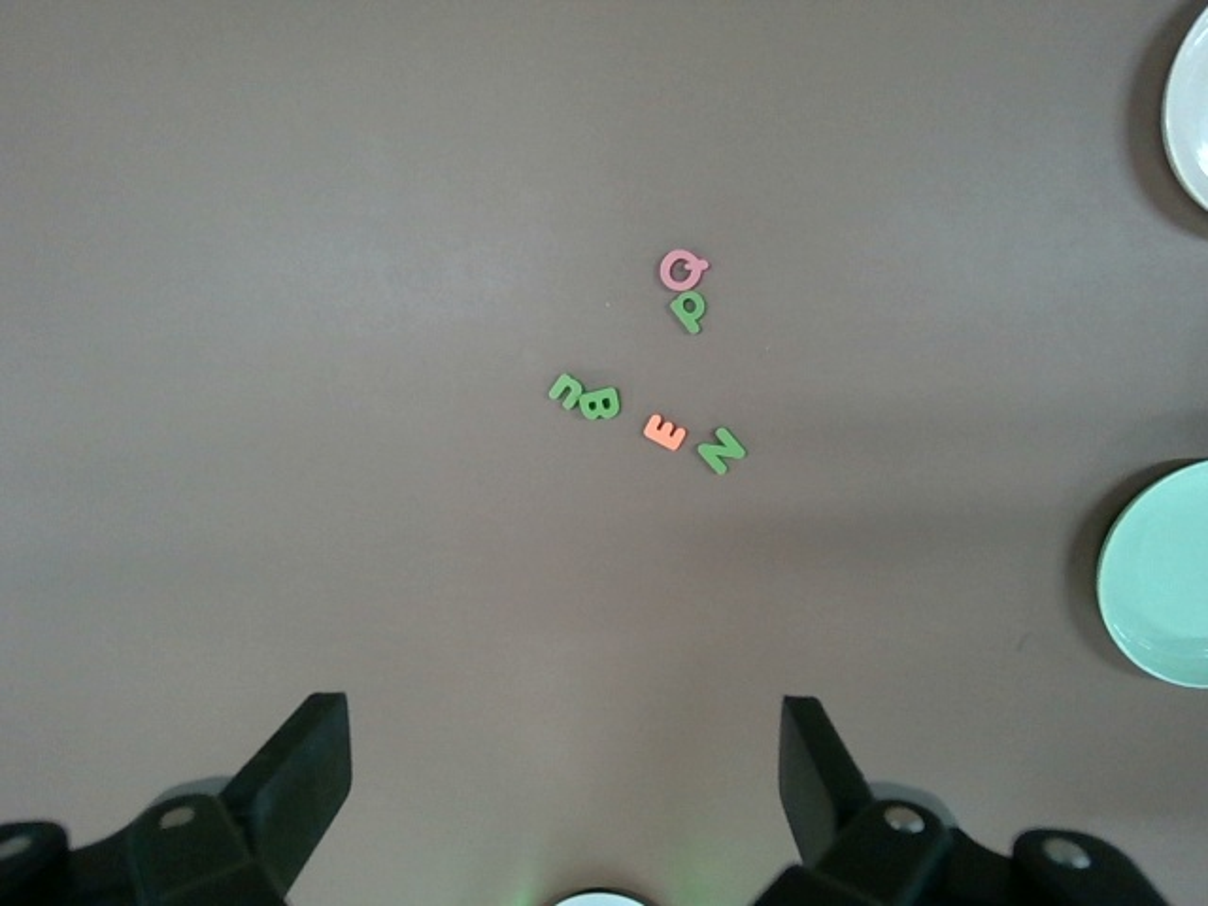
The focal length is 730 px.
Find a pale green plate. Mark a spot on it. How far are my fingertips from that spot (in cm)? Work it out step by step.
Where the fingertips would meet: pixel (564, 737), depth: about 16.4 cm
Pale green plate: pixel (1156, 548), depth: about 61.7 cm
Ahead = object depth - fingertip depth = 61.7 - 16.4 = 45.3 cm
Right of the fingertips: about 47.5 cm
Down from the fingertips: about 1.2 cm
Straight-line distance = sqrt(ahead^2 + right^2 + down^2) = sqrt(45.3^2 + 47.5^2 + 1.2^2) = 65.6 cm
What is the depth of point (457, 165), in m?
0.595
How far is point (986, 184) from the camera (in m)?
0.579
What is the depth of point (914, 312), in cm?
59.8
